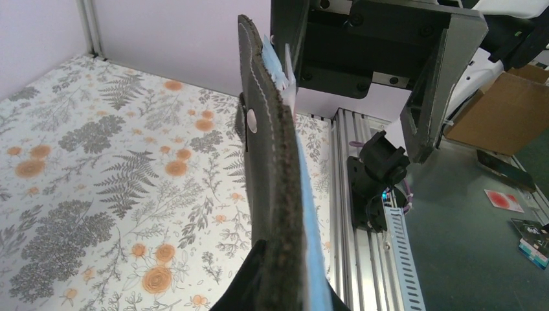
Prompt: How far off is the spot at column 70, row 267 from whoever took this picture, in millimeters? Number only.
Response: 386

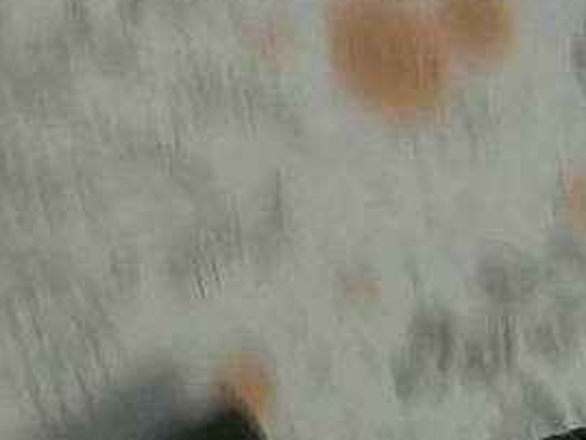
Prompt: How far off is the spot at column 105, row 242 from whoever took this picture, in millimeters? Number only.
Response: 237

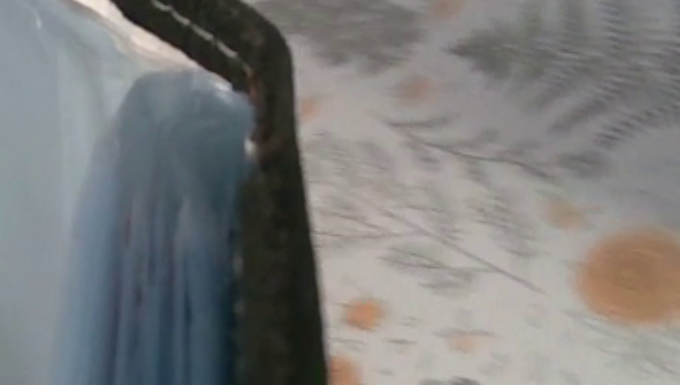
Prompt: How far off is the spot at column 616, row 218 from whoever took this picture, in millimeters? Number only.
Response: 407

